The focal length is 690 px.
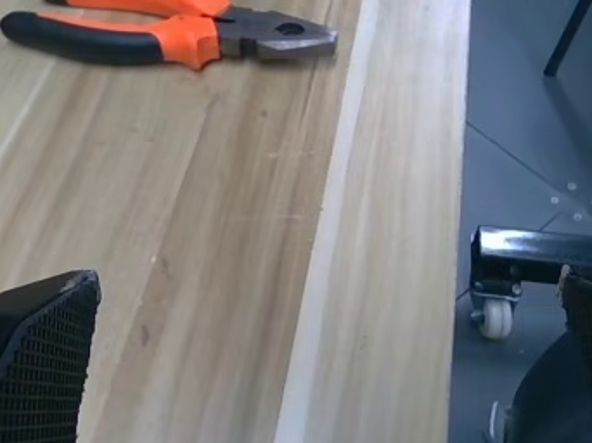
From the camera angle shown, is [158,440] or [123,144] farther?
[123,144]

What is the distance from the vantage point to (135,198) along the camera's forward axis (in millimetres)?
266

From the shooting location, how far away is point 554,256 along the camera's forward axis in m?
0.825

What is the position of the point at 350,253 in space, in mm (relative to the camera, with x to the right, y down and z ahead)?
(20, 12, 253)

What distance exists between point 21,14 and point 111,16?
4.1cm

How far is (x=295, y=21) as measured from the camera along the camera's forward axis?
0.307m

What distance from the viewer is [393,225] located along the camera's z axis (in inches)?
10.25

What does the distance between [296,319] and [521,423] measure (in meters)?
0.288

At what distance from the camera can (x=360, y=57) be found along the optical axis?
31.3 centimetres

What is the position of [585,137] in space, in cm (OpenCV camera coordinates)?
(48.8, -14.1, 116.6)

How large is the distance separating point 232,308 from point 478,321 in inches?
31.85

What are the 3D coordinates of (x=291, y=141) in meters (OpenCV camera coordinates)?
(-0.002, -0.033, 0.284)

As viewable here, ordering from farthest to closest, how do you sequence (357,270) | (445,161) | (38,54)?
(38,54) > (445,161) > (357,270)

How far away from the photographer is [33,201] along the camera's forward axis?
26.4 centimetres

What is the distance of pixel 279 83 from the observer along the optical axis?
30.2 cm

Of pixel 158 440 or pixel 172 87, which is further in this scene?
pixel 172 87

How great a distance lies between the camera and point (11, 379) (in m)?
0.070

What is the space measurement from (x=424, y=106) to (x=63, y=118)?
0.154m

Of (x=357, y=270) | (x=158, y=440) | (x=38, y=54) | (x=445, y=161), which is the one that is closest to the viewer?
(x=158, y=440)

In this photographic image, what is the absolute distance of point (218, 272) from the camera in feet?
0.811

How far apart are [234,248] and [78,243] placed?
58mm

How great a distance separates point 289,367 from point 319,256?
1.74 inches
